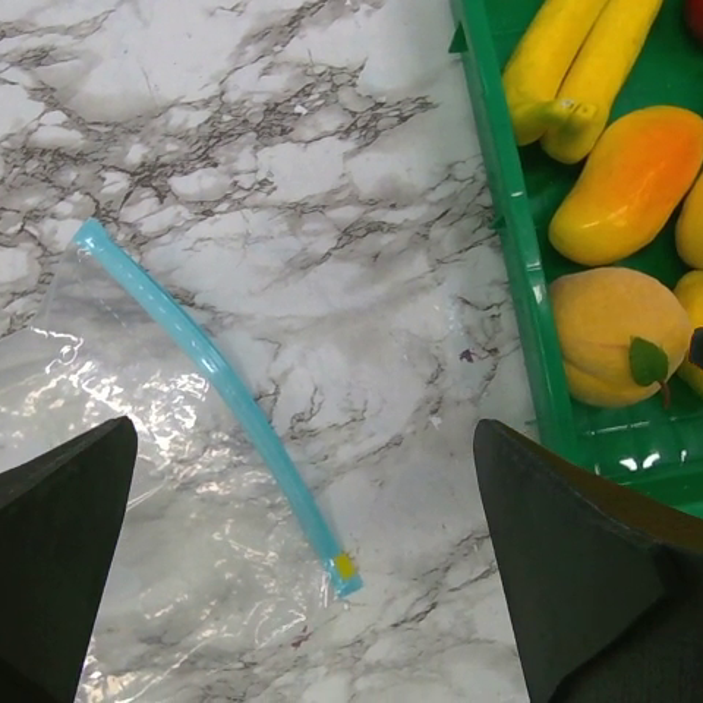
- In this gripper camera view, is the food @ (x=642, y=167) narrow enough to fit between fingers that open to 100 mm?
- Yes
- Horizontally speaking, does the food need to move left or right to be in the middle of the image?
- Left
